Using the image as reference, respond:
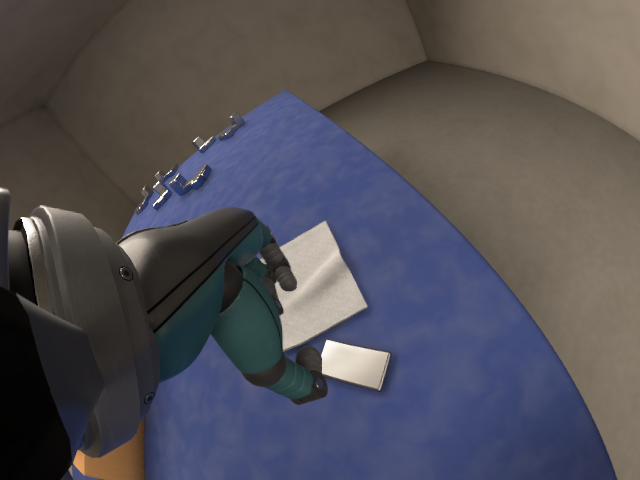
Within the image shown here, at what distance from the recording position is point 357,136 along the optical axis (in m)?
2.197

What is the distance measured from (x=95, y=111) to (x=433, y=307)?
4.037m

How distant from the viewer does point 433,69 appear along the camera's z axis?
8.404ft

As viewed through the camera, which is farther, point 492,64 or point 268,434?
point 492,64

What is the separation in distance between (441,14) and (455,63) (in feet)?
2.355

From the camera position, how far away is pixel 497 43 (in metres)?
1.558

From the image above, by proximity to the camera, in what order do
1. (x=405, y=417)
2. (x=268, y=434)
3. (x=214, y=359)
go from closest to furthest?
1. (x=405, y=417)
2. (x=268, y=434)
3. (x=214, y=359)

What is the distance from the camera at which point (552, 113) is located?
122.7 centimetres

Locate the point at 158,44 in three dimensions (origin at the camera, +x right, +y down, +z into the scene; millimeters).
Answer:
(-1945, -2354, 1897)

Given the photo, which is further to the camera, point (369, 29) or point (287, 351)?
point (369, 29)

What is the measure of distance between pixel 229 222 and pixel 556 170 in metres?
1.790

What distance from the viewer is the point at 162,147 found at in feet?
9.108

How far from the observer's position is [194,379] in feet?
1.201

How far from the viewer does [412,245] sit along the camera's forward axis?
0.341m

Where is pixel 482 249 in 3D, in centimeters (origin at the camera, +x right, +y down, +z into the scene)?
(78.5, 4.6, 103.1)

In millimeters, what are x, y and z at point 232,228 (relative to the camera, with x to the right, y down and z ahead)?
(-37, -5, 101)

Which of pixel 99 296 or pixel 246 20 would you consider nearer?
pixel 99 296

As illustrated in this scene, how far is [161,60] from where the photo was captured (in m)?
2.049

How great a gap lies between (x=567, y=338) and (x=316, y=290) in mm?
1074

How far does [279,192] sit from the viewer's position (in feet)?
1.974

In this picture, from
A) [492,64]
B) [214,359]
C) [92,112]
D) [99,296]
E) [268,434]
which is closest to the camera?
[99,296]

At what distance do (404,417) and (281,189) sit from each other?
540mm

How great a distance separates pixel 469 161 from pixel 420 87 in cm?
157.4
